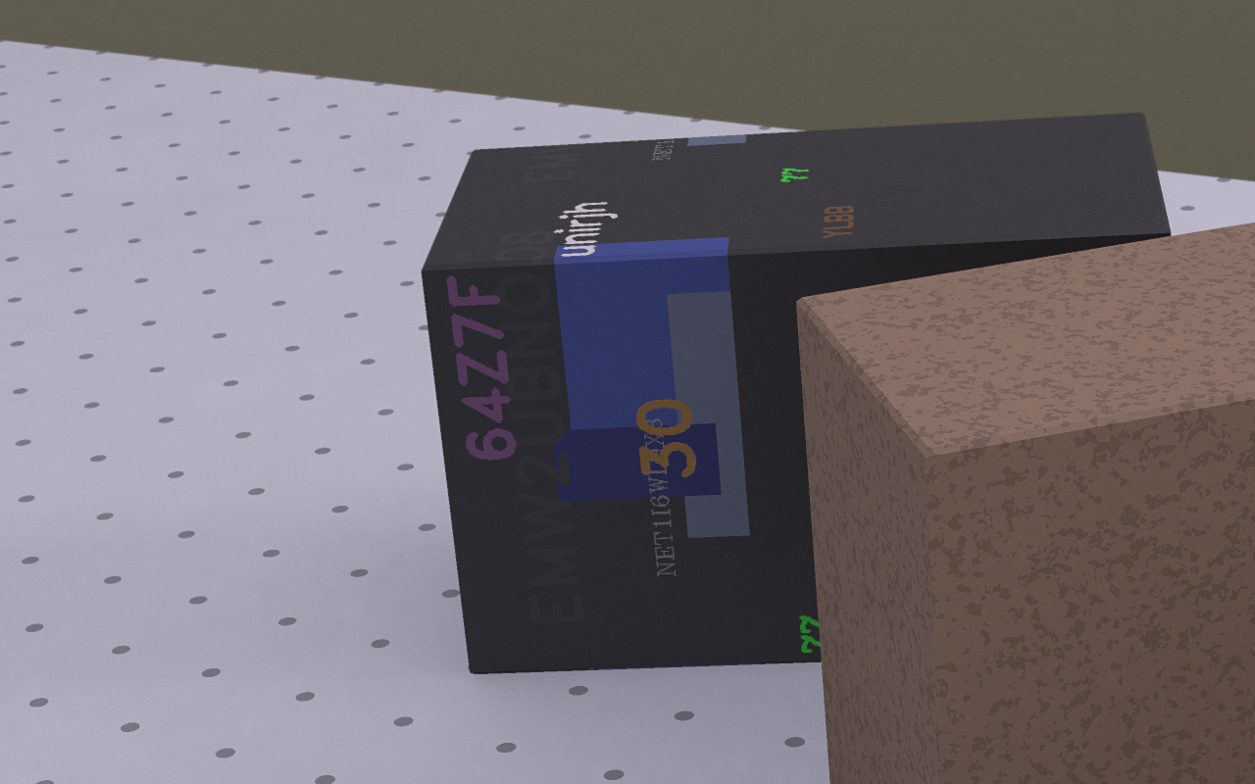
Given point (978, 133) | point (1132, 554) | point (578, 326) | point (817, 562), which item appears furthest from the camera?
point (978, 133)

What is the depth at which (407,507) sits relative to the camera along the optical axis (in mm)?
609

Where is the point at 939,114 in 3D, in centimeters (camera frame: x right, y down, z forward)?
(31.7, -28.3, 307.5)

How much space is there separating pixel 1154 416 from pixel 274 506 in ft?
0.861

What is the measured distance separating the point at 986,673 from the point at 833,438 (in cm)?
4.8

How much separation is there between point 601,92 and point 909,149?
8.917 ft

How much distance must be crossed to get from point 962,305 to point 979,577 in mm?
52

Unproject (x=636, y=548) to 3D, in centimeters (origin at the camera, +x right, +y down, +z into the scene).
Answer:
(0.2, 2.7, 52.6)

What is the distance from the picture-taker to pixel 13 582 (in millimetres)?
592

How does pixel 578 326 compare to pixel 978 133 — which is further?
pixel 978 133

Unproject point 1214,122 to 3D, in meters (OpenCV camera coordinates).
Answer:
(0.577, -0.266, 2.975)

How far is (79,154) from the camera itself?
33.41 inches

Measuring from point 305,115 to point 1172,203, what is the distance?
0.262 metres

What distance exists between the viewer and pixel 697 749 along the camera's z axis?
508 mm

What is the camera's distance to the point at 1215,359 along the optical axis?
408mm

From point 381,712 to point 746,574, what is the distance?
0.224 ft

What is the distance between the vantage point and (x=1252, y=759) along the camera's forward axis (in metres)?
0.417

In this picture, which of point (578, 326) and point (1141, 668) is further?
point (578, 326)

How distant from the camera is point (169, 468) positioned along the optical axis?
0.637 meters

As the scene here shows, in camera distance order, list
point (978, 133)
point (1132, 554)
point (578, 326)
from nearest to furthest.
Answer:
1. point (1132, 554)
2. point (578, 326)
3. point (978, 133)

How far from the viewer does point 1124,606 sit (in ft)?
1.323

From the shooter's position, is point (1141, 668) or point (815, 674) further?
point (815, 674)

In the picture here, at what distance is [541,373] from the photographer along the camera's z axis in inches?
20.26
